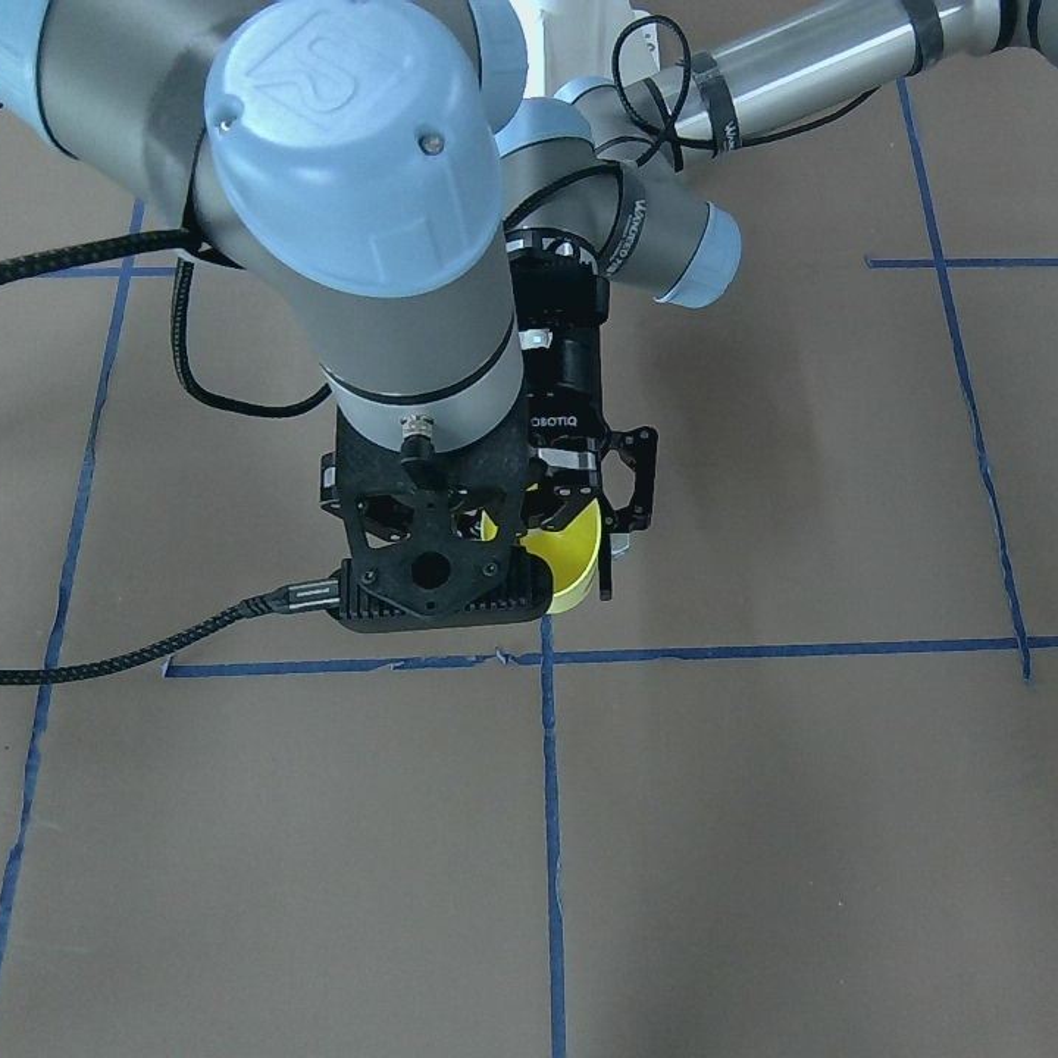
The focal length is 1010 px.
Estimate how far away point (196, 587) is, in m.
0.847
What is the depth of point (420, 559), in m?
0.382
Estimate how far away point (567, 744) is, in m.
0.808
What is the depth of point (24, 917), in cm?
74.0
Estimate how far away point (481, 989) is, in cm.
73.1
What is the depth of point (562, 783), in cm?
79.2
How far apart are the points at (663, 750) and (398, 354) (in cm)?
54.1
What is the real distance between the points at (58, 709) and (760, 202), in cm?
79.8
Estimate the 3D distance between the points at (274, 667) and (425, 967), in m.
0.262
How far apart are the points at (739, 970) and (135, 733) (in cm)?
49.9
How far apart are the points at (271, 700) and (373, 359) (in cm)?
54.9
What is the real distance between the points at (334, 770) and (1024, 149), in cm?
93.3
